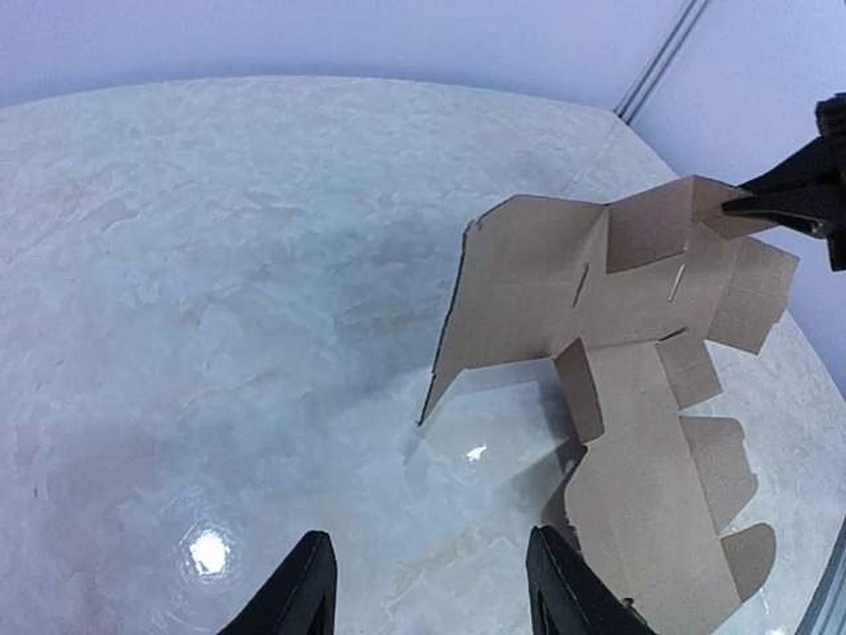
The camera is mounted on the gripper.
- the brown cardboard box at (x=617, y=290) side-to-side offset relative to the gripper: right 5 inches
- the brown cardboard box distance along gripper axis: 8 inches
